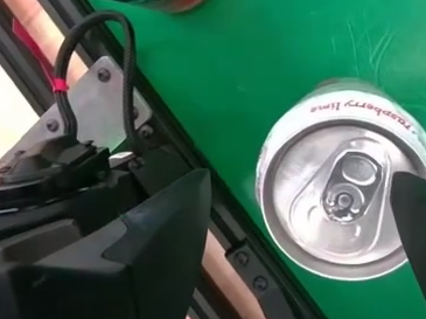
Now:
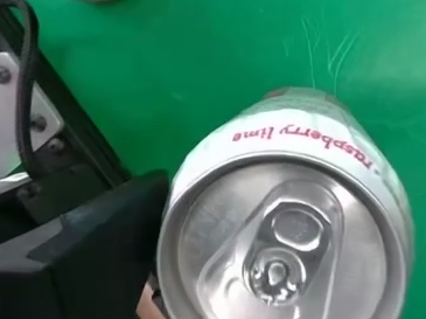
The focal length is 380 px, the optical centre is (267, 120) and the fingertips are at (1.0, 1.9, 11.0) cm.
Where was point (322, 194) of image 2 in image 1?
[375, 146]
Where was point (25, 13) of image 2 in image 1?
[124, 24]
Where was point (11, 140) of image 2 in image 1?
[117, 124]
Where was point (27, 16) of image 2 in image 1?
[126, 27]
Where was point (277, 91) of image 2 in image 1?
[328, 81]
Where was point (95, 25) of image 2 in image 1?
[174, 31]
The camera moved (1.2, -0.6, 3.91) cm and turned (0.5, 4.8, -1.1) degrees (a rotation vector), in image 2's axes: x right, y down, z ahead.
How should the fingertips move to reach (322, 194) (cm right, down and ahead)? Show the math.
In image 1: (375, 146)
Lens distortion: small
Without the rotation = (375, 146) rotated by (-0.5, -4.8, 1.1) degrees = (341, 151)
Disparity in y = 151 - 194 = -43 px
Pixels from centre = 151 - 120 = 31 px
Depth = (focal length · move down - pixels from centre · move ahead) / disparity = (380 · (-0.6) - 31 · 3.91) / (-43) = (-228 - 121.21) / (-43) = -349.21 / (-43) = 8.1 cm
Right of the camera = (x - centre x) · depth / focal length = (322 - 267) · 8.1 / 380 = 1.2 cm
Down from the camera = (y - centre y) · depth / focal length = (194 - 120) · 8.1 / 380 = 1.6 cm
Offset = (right, down, depth) - fingertips = (1.2, 1.6, 8.1) - (1.0, 1.9, 11.0) = (0.2, -0.3, -2.9) cm
If I closed now, would that point be between the fingertips? maybe
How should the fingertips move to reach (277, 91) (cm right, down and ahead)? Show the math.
In image 1: (328, 81)
Lens distortion: small, but there's too little parallax to triangulate reliably
Depth by eye ≈ 18.9 cm
Right of the camera = (x - centre x) · depth / focal length = (277 - 267) · 18.9 / 380 = 0.5 cm
Down from the camera = (y - centre y) · depth / focal length = (91 - 120) · 18.9 / 380 = -1.4 cm
Offset = (right, down, depth) - fingertips = (0.5, -1.4, 18.9) - (1.0, 1.9, 11.0) = (-0.5, -3.3, 7.9) cm
If I closed now, would that point be between the fingertips? no
